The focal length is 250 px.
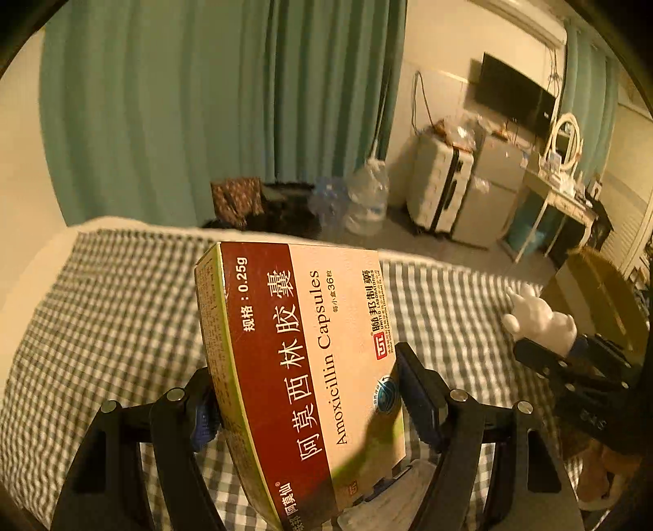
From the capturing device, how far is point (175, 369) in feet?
0.734

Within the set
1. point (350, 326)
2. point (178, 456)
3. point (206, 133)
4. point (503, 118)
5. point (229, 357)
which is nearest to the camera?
point (178, 456)

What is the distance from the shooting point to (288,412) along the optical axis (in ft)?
0.232

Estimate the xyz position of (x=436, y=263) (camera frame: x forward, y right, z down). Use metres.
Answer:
(0.360, 0.188, -0.025)

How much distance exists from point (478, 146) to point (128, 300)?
172.7 centimetres

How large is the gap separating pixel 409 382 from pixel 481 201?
1674 millimetres

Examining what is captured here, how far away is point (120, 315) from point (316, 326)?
0.311m

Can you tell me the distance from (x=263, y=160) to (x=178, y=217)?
1047 millimetres

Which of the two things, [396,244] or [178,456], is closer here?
[178,456]

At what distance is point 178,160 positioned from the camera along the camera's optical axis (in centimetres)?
81.6

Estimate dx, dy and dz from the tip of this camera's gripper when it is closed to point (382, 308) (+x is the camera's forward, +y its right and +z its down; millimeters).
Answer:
(-27, 28, -23)

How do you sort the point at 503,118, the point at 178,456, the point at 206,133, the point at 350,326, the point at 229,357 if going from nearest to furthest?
the point at 178,456 < the point at 229,357 < the point at 350,326 < the point at 206,133 < the point at 503,118

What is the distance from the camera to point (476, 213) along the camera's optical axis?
136.5cm

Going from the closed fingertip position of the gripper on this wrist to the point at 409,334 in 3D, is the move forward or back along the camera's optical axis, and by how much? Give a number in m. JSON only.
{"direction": "forward", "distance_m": 0.147}

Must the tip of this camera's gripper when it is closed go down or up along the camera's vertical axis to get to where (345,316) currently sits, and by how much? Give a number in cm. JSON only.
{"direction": "up", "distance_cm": 2.1}

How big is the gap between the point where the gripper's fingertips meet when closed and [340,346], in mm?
45

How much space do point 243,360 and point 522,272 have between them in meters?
2.079

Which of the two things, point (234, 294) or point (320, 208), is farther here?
point (320, 208)

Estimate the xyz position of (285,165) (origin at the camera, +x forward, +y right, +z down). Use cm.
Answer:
(181.7, -23.6, -89.3)

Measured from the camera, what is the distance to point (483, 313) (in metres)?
0.303

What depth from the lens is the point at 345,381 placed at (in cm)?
8.5

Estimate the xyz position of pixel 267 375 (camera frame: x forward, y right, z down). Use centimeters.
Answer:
(7.1, -1.5, 2.9)

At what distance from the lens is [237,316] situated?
0.231 ft

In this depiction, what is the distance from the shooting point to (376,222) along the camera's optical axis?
1.443 metres

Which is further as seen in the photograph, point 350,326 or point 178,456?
point 350,326

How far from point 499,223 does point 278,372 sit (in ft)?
6.175

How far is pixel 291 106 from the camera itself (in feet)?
4.924
